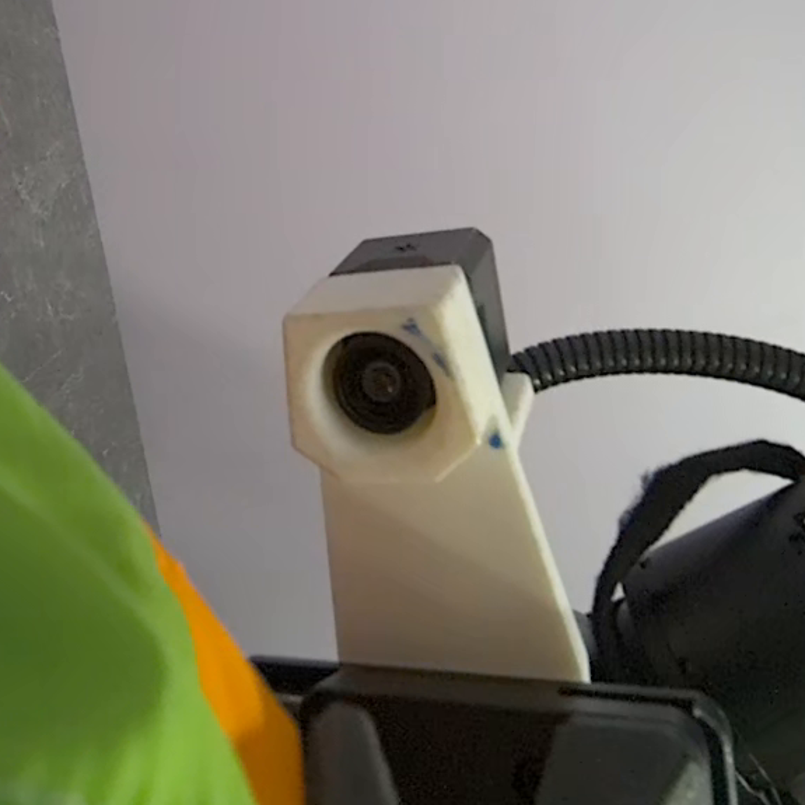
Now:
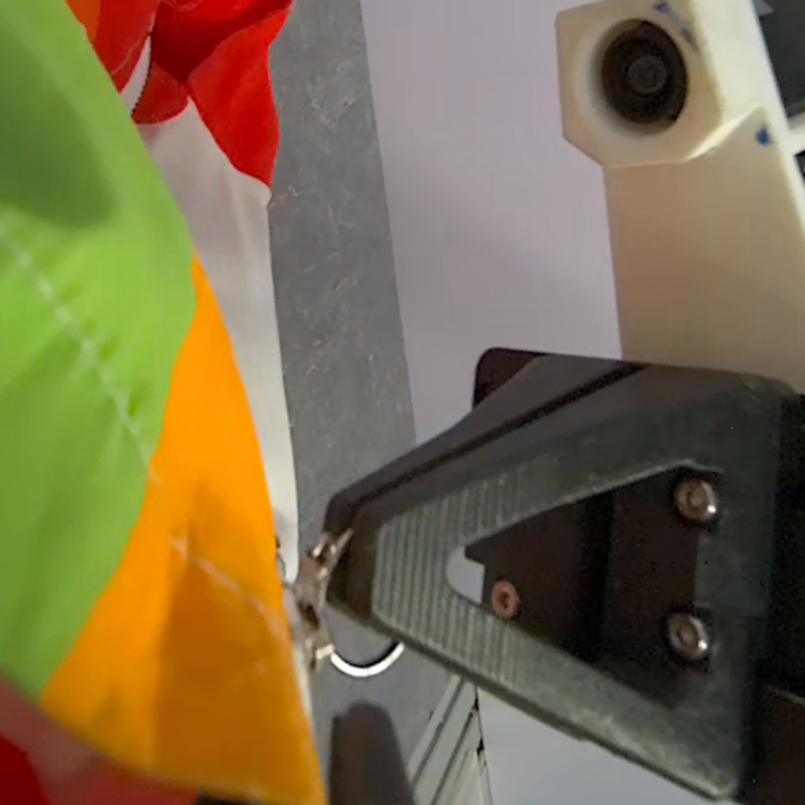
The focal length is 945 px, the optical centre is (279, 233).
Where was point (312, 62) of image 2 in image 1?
[18, 150]
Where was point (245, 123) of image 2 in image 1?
out of view
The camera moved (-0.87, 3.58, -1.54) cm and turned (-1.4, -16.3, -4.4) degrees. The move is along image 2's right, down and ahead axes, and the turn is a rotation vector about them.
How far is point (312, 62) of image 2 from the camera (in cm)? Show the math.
In image 1: (18, 150)
Lens distortion: small, but non-square pixels can throw off triangulation
Estimated depth ~ 60.3 cm
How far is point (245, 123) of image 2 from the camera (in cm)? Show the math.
In image 1: out of view, so can't triangulate
Estimated depth ~ 41.7 cm
